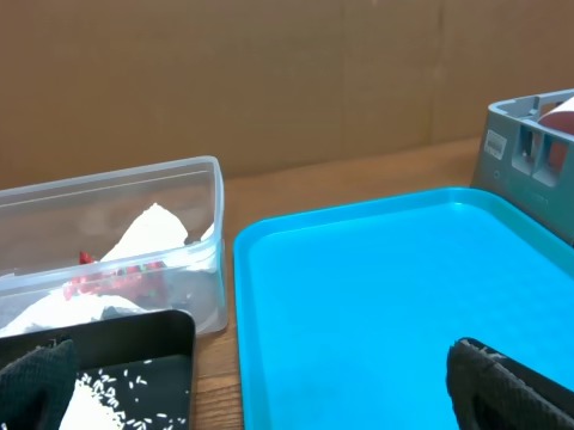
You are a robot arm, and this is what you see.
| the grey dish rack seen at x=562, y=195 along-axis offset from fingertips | 10.3 in. |
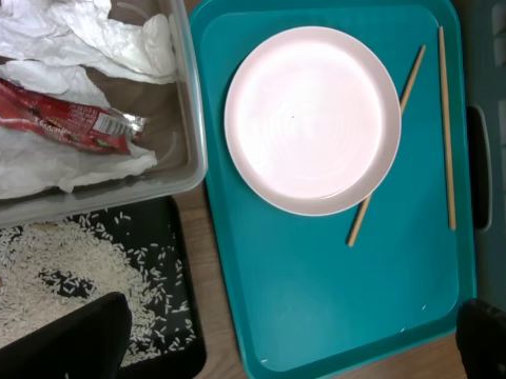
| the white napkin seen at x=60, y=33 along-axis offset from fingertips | 9.2 in. |
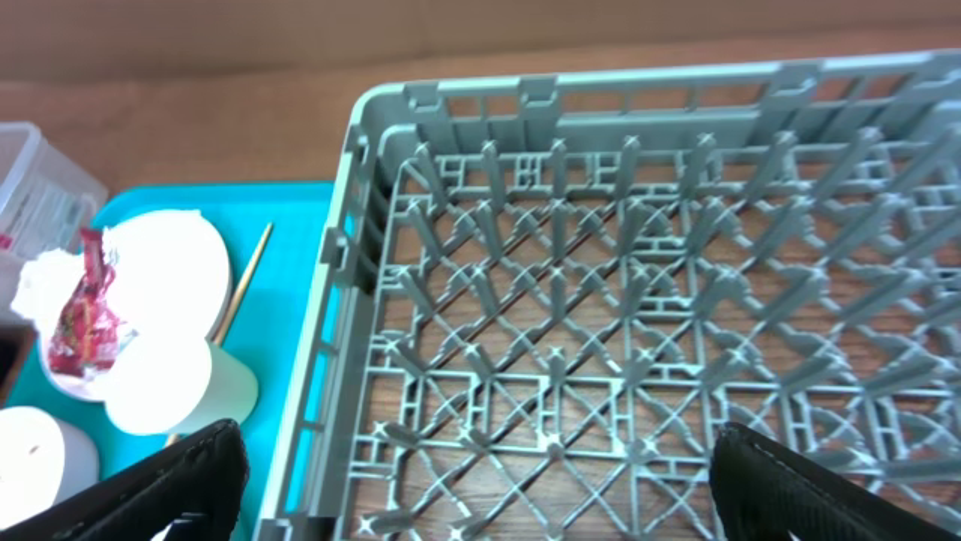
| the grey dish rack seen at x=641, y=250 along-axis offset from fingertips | 11.8 in. |
